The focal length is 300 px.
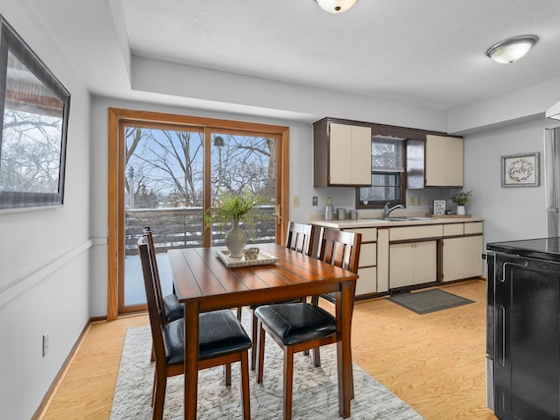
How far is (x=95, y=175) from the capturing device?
2.86 metres

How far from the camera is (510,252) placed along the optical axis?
1505 millimetres

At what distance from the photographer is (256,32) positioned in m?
2.32

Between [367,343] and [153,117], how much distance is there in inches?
114

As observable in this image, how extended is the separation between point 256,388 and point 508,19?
3056mm

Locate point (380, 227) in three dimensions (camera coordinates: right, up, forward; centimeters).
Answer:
(116, -20, 350)

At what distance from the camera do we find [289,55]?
268cm

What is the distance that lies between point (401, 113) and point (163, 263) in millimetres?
3491

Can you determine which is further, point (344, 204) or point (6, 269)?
point (344, 204)

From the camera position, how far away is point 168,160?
321cm

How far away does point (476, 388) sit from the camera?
1886mm

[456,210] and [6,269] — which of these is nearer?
[6,269]

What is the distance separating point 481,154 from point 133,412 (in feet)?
16.0

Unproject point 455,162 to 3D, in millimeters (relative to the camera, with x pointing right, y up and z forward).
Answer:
(2562, 691, 4425)

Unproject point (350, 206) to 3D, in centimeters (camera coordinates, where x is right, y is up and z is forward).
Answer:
(95, 5, 405)

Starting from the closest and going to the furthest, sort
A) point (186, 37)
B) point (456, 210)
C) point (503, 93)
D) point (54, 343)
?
point (54, 343) < point (186, 37) < point (503, 93) < point (456, 210)

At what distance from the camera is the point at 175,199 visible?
10.6 ft

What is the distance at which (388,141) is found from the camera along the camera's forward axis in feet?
14.0

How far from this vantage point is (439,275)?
396cm

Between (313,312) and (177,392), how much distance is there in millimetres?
964

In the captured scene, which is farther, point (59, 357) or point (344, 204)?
point (344, 204)

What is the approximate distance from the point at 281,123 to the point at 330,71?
2.78 feet

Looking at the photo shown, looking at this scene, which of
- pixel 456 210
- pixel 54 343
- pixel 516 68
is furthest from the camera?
pixel 456 210
